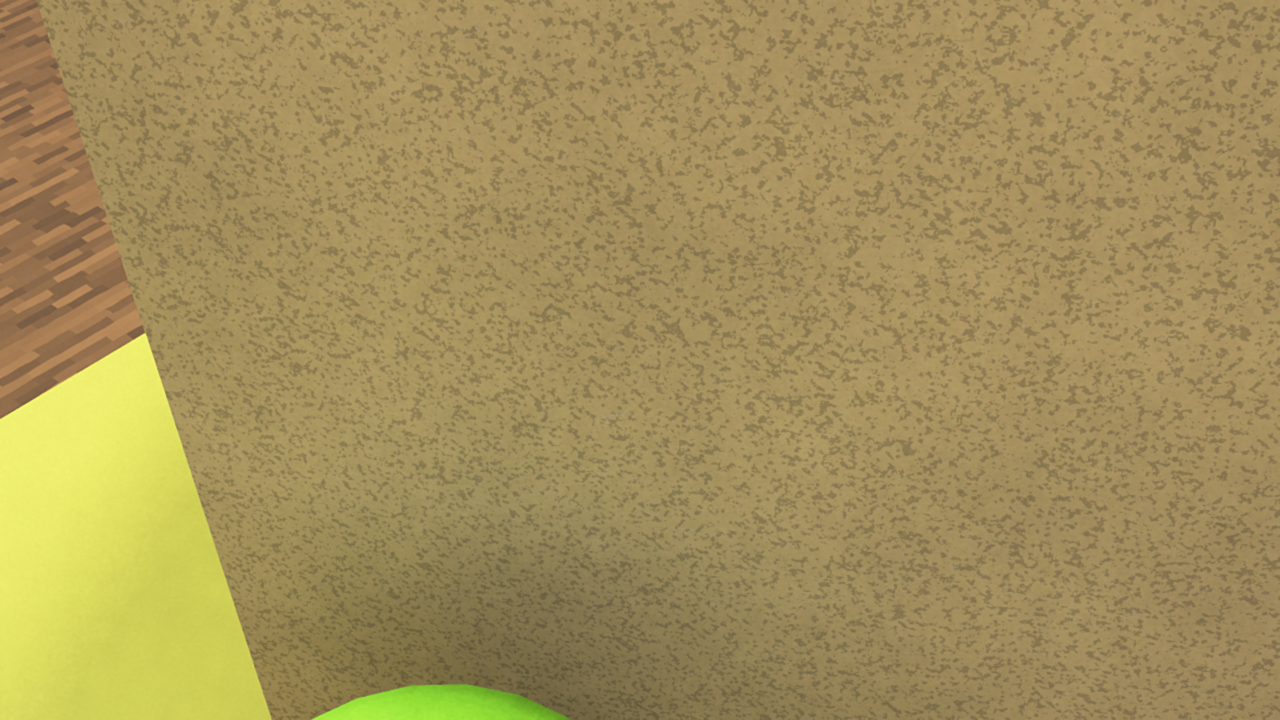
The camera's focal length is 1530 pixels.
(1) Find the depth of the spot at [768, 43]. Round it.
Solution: Roughly 0.17 m.
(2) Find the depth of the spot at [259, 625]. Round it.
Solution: Roughly 0.27 m.
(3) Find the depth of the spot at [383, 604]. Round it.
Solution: Roughly 0.26 m.
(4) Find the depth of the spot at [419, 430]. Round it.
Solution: Roughly 0.23 m.
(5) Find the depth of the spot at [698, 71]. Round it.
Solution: Roughly 0.18 m.
